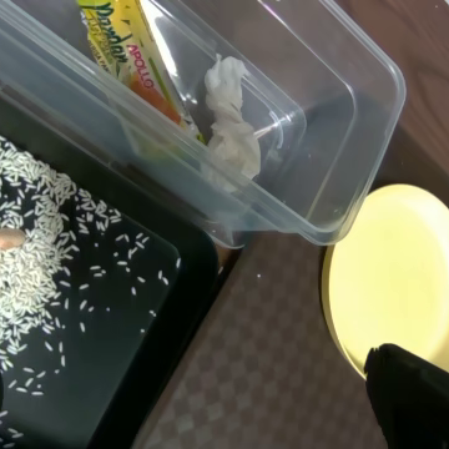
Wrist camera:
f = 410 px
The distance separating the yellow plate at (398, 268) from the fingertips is 35.1 centimetres.
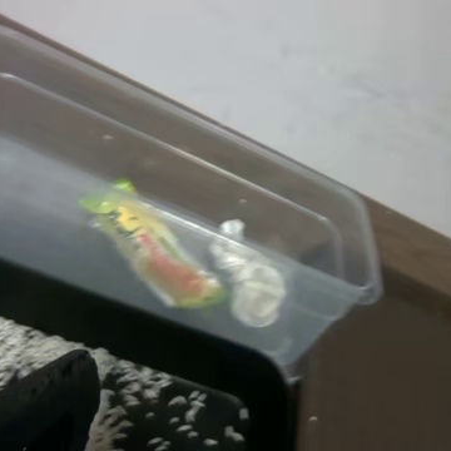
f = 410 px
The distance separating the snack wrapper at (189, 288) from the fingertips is 17.4 centimetres.
